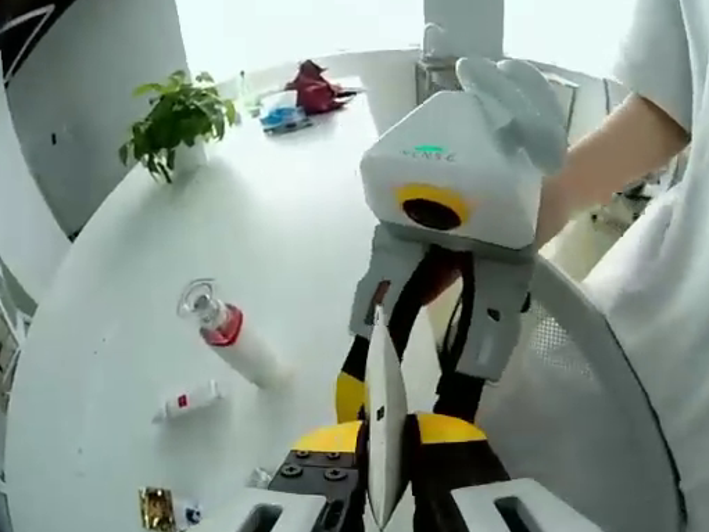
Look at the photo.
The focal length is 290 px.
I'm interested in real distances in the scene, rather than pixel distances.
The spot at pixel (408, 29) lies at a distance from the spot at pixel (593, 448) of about 2.428m.
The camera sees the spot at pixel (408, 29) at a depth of 1.623m.
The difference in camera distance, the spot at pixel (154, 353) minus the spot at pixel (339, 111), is -0.607m.
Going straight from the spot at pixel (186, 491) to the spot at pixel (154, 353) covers 0.221m.
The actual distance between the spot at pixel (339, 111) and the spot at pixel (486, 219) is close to 1.050m.
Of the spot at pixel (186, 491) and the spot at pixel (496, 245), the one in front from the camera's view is the spot at pixel (496, 245).
